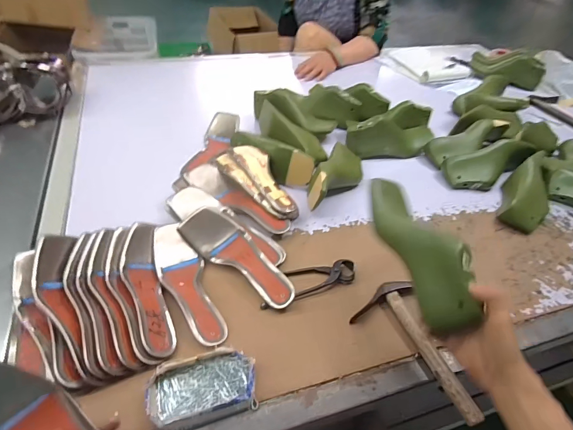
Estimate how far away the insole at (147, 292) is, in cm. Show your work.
Opposite edges: (132, 225), (160, 361)
Actual size: about 20.7 cm
Size in pixels = sqrt((160 - 132)^2 + (361 - 225)^2) = 139 px
Focal length: about 370 px
Depth = focal length * actual size / size in pixels = 370 * 20.7 / 139 = 55.1 cm
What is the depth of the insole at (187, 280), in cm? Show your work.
Opposite edges: (165, 224), (209, 347)
Actual size: about 20.3 cm
Size in pixels = sqrt((209 - 165)^2 + (347 - 224)^2) = 131 px
Depth = focal length * actual size / size in pixels = 370 * 20.3 / 131 = 57.3 cm
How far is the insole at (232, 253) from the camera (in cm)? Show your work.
Opposite edges: (185, 219), (294, 298)
Actual size: about 22.3 cm
Size in pixels = sqrt((294 - 185)^2 + (298 - 219)^2) = 135 px
Depth = focal length * actual size / size in pixels = 370 * 22.3 / 135 = 61.1 cm
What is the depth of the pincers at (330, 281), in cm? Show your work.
Opposite edges: (289, 278), (353, 262)
Actual size: about 10.9 cm
Size in pixels = sqrt((353 - 289)^2 + (278 - 262)^2) = 66 px
Depth = focal length * actual size / size in pixels = 370 * 10.9 / 66 = 61.1 cm
